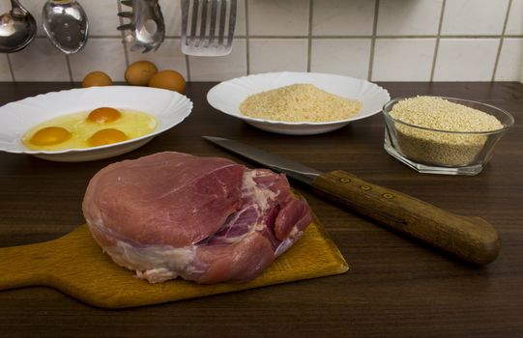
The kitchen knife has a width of 29 mm.
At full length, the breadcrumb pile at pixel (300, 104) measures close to 143 mm.
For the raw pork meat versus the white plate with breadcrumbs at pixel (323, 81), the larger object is the white plate with breadcrumbs.
